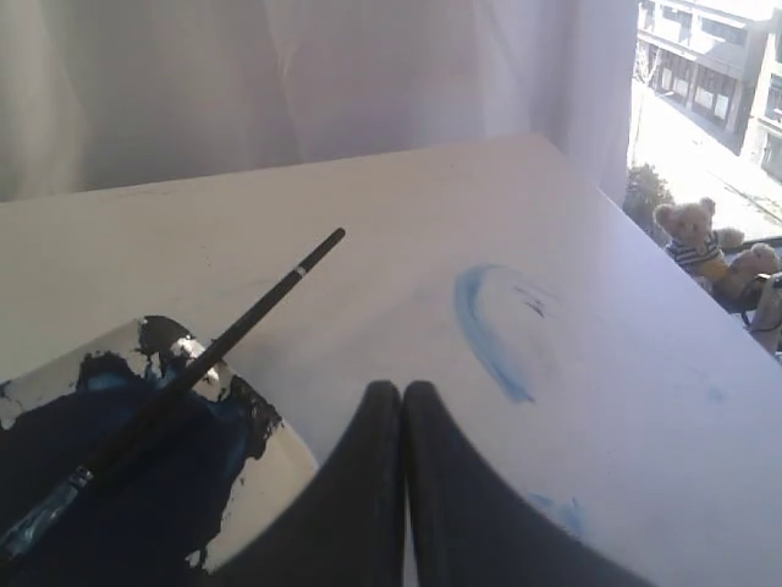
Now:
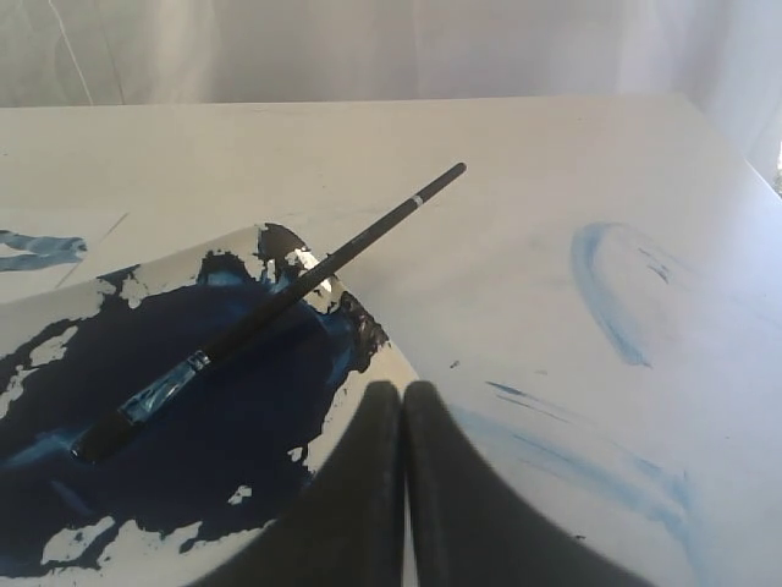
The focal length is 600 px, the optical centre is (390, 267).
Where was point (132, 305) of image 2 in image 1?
[6, 425]
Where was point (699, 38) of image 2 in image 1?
[546, 82]
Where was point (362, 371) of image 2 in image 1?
[258, 457]
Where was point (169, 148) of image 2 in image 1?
[39, 245]
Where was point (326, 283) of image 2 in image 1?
[213, 370]
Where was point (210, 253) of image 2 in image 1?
[88, 356]
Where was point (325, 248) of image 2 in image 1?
[210, 334]
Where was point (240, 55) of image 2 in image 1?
[109, 140]
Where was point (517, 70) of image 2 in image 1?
[389, 126]
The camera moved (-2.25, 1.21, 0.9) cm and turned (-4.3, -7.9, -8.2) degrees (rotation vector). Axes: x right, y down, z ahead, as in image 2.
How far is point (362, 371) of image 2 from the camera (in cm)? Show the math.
Match in image 1: (258, 457)
Lens distortion: small
Corrected for the turn = (258, 457) rotated by (4.3, 7.9, 8.2) degrees = (323, 391)
Disparity in x = 323 − 362 = -39 px
Pixels from centre = 323 − 390 = -67 px
Depth = (focal length × move right − pixels from centre × move ahead) / disparity = (600 × (-2.25) − (-67) × 0.9) / (-39) = (-1350 − (-60.3)) / (-39) = -1289.7 / (-39) = 33.1 cm
